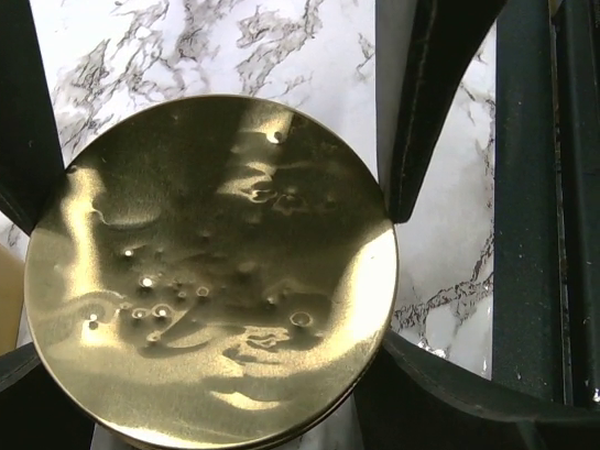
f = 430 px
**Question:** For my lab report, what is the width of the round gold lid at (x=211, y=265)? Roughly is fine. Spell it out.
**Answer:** Eight centimetres

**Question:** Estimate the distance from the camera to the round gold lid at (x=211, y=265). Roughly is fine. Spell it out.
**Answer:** Nine centimetres

